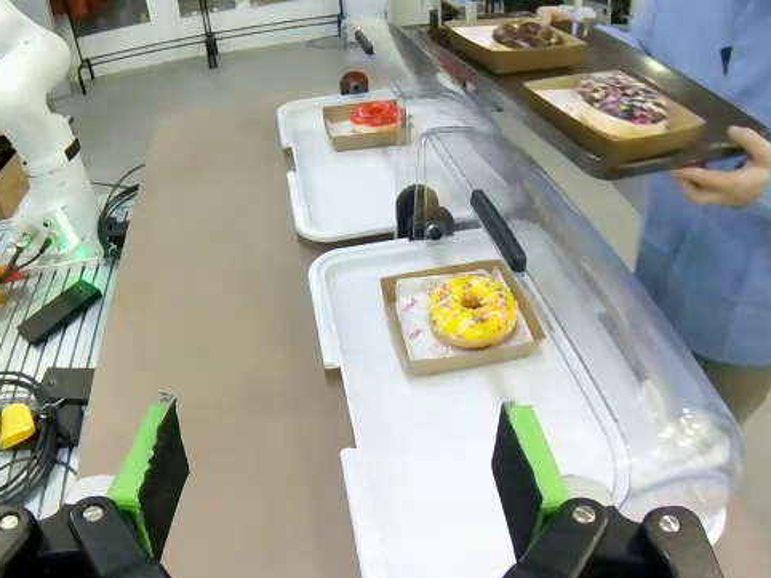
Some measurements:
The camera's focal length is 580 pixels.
Input: What width must the gripper clear to close on the yellow donut (cm)?
Output: Probably around 9.2 centimetres.
Input: From the camera's point of view, is the white plastic display tray located at (341, 191) or the yellow donut farther away?
Output: The white plastic display tray is further away.
